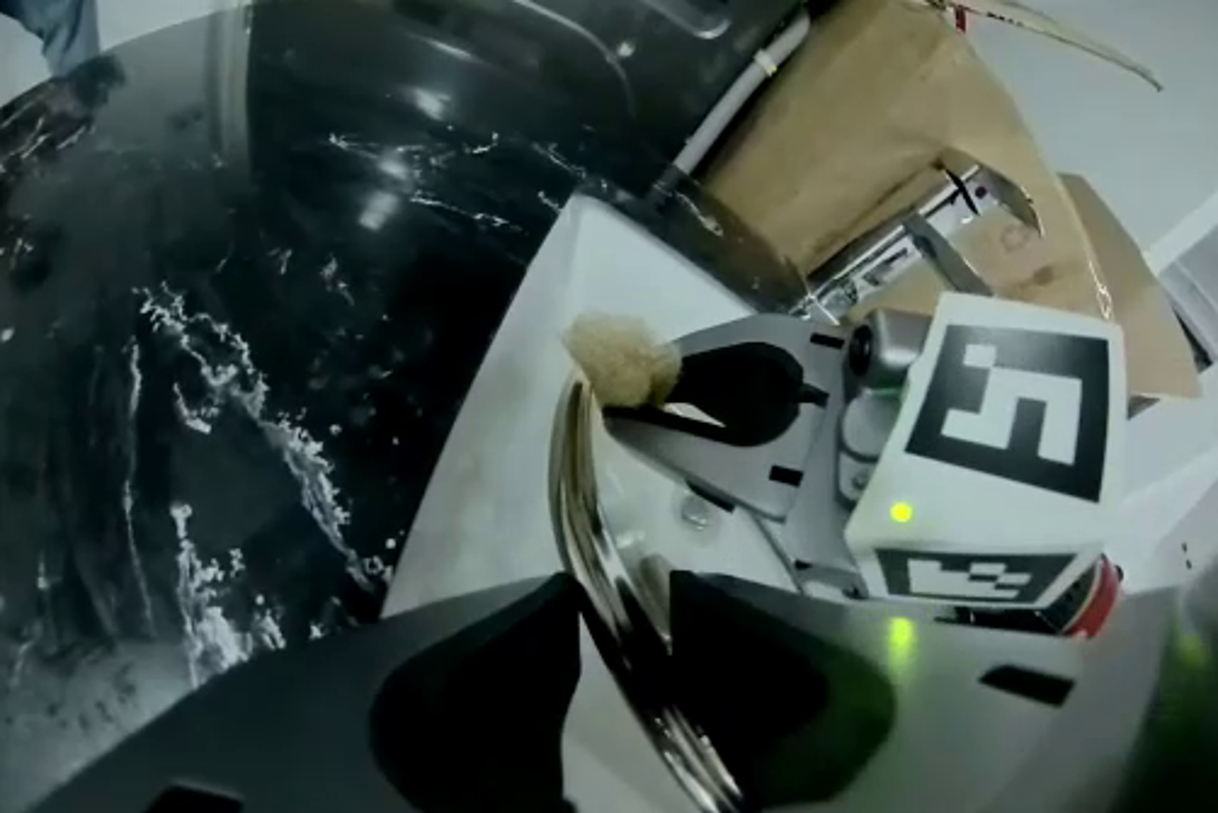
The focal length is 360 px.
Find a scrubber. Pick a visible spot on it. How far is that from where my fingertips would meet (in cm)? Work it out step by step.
Where the fingertips would meet: pixel (644, 567), depth ≈ 11.0 cm
Scrubber: pixel (624, 360), depth ≈ 15.2 cm
Ahead = object depth - fingertip depth = 15.2 - 11.0 = 4.2 cm
Right of the fingertips ≈ -0.6 cm
Down from the fingertips ≈ -7.0 cm
Distance = √(ahead² + right² + down²) = √(4.2² + (-0.6)² + (-7.0)²) = 8.2 cm
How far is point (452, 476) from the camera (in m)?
0.145
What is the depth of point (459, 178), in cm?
11.9
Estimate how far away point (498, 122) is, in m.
0.157
